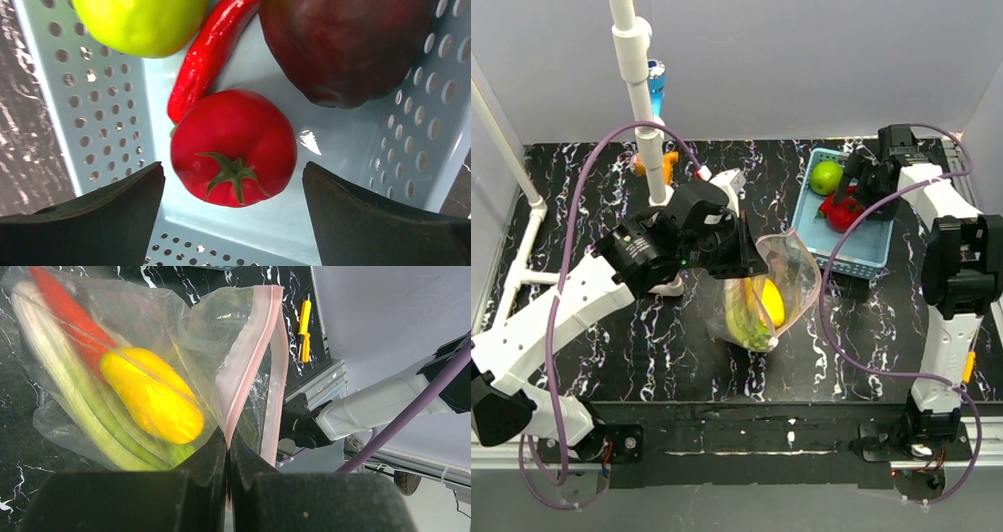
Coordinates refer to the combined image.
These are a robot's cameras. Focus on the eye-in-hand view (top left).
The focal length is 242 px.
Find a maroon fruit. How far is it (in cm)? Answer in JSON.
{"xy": [344, 44], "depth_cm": 9.7}
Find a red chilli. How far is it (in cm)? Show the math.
Pixel: (208, 55)
Edge pixels: (191, 46), (224, 65)
Size in pixels = √((224 - 191)² + (65 - 46)²) = 38 px
Real size ≈ 2.5 cm
Depth = focal length · real size / size in pixels = 242 · 2.5 / 38 = 15.9 cm
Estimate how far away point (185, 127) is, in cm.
14.2
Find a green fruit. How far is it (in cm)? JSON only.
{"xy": [139, 22], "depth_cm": 12.2}
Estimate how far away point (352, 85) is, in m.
0.111
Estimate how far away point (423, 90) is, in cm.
10.7
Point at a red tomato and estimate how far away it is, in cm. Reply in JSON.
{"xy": [233, 147], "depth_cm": 13.1}
